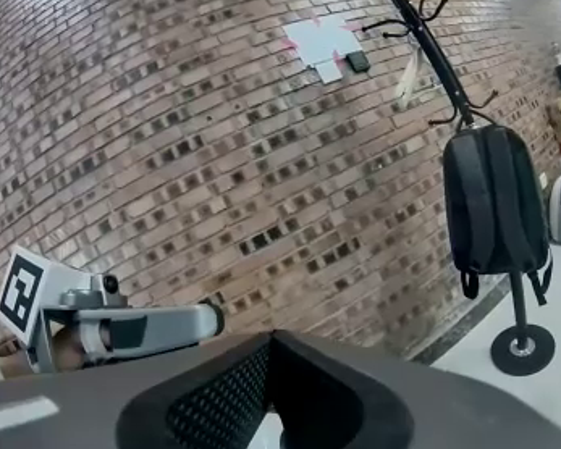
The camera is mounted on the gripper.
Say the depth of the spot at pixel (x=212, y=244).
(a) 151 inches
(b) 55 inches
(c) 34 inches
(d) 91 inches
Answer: (c)
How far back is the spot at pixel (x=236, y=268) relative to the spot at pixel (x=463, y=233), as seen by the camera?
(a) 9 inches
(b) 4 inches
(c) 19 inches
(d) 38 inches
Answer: (a)
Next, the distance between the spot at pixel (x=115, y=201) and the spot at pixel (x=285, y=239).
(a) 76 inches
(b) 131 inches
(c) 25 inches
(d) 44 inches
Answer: (c)
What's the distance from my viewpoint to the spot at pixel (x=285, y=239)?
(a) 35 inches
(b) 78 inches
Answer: (a)
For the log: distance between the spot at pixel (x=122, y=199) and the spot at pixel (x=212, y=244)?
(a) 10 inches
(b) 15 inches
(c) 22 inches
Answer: (b)
